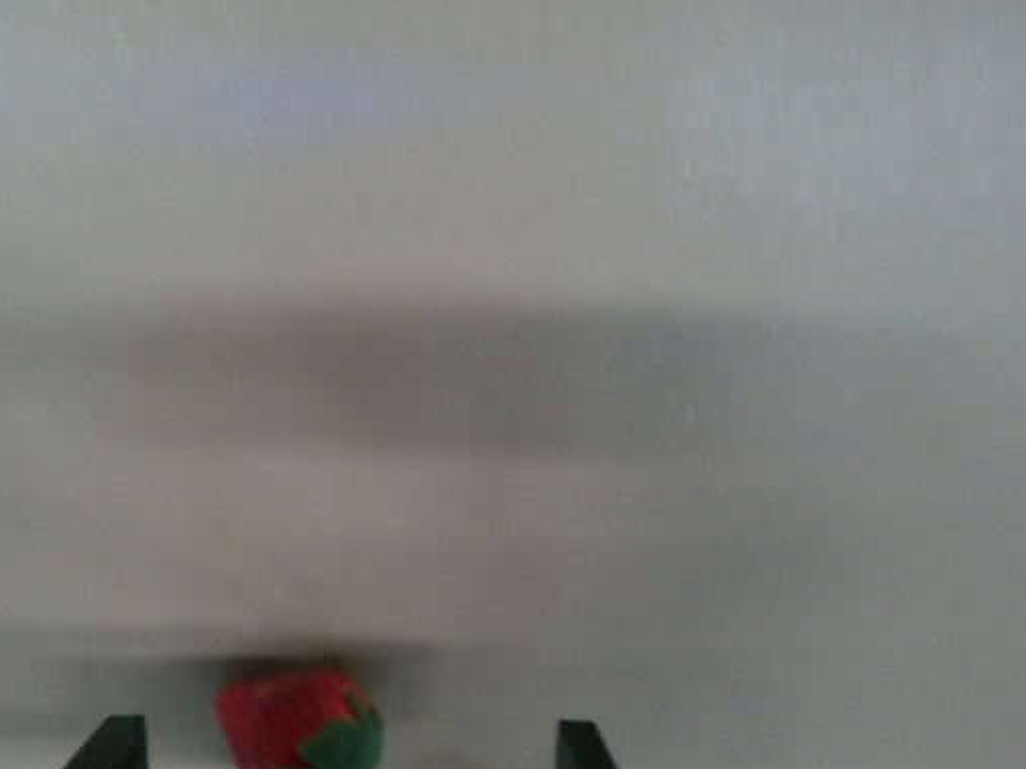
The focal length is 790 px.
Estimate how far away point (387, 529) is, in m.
0.177
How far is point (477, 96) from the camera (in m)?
0.151
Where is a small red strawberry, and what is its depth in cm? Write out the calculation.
Position in the image: (304, 729)
Endpoints: (236, 760), (382, 733)
Apparent span = sqrt((382 - 236)**2 + (760 - 733)**2) = 148 px
True span ~ 3.2 cm
Distance = focal length * true span / apparent span = 790 * 3.2 / 148 = 17.1 cm
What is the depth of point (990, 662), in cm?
21.0
